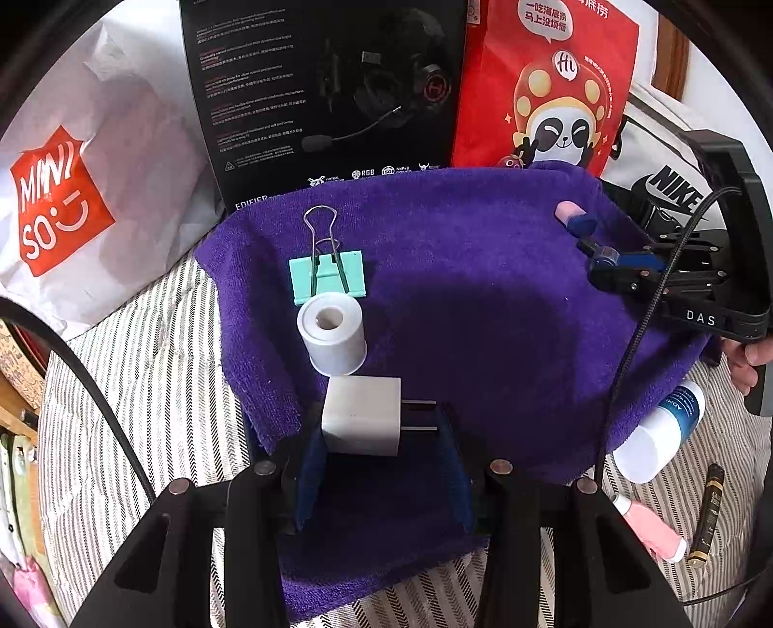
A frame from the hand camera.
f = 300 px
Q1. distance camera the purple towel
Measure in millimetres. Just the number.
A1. 164

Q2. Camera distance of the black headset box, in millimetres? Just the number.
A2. 160

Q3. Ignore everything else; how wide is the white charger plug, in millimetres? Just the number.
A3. 28

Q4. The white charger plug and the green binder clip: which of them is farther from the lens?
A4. green binder clip

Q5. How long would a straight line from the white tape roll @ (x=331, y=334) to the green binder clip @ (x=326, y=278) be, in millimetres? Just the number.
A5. 51

